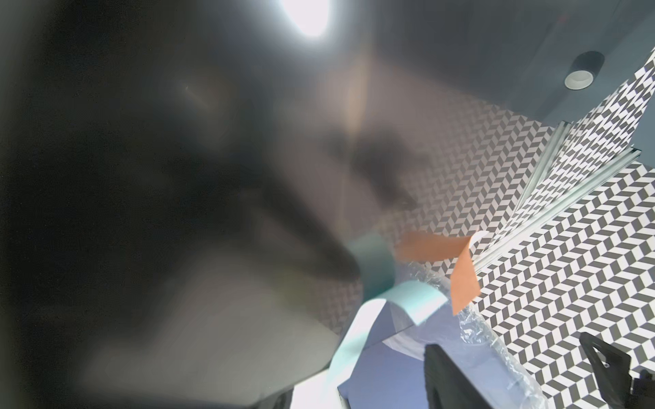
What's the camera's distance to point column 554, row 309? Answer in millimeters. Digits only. 638
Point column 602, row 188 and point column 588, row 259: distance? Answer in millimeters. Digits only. 226
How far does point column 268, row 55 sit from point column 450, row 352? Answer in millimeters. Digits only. 396
